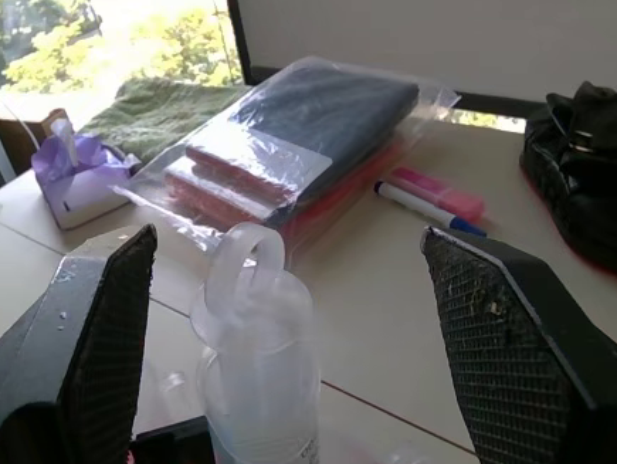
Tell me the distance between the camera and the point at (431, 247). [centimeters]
10.7 cm
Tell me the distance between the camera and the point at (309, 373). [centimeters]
19.8 cm
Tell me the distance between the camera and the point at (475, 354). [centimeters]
8.6 cm
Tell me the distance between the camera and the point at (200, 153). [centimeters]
57.0 cm
